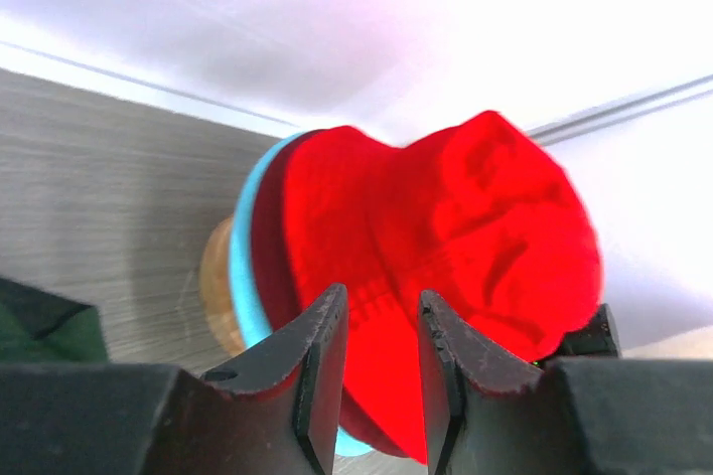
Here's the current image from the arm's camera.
Which way should the gripper move sideways to back away from the teal hat at 245,262, right or left, from the camera's view?
1: left
2: right
2: right
If you cut the picture in two and binned the half without the teal hat at 245,262, which half, right or left, did you bin?
1: right
2: left
1: right
After a horizontal flip of the picture, would the green cap at 20,322 sit further to the right or left than the red hat at 443,231?
1: right
2: left
1: right
When a scanner sweeps this picture from top to bottom, does it reach the green cap at 20,322 later than the red hat at 443,231?
1: yes
2: no
1: yes
If I drag the green cap at 20,322 straight toward the red hat at 443,231, which way does it move in the image, left or right?
1: right
2: left
1: right
